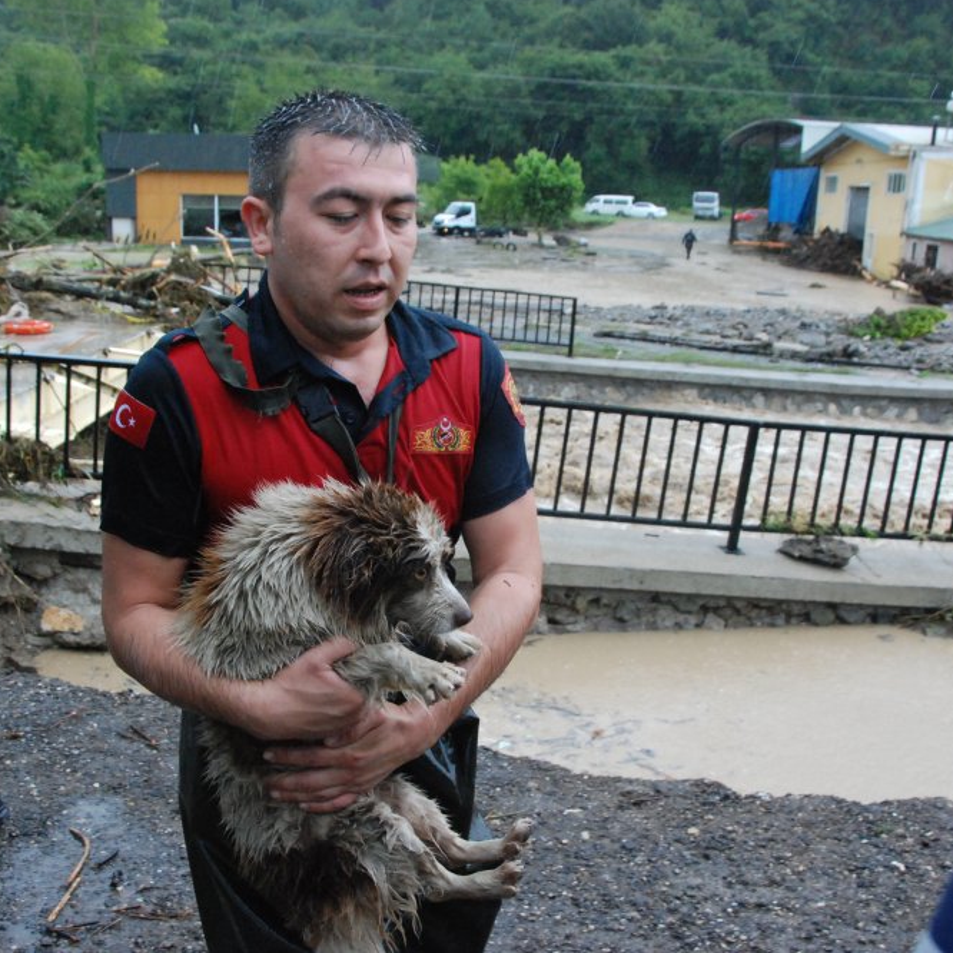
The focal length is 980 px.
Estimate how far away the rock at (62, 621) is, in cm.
693.2
